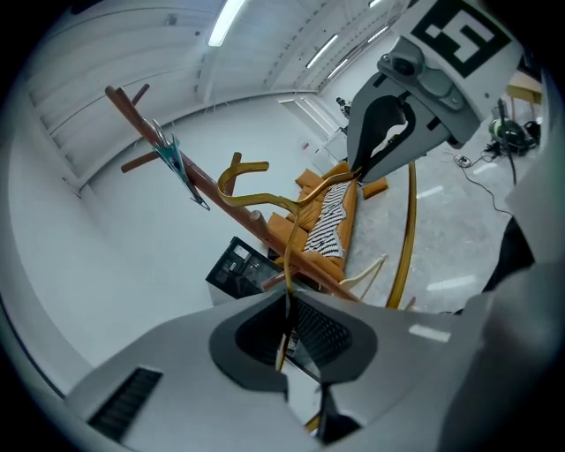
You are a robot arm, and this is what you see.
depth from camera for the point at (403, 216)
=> 106.7cm
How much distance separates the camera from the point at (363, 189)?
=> 184.4cm
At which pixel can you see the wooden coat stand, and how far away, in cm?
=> (240, 214), 24.1cm
